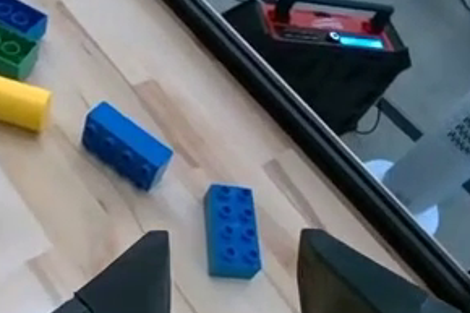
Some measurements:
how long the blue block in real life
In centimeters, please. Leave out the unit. 6.5
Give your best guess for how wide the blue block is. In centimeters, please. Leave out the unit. 3.5
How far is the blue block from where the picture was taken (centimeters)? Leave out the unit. 36.4
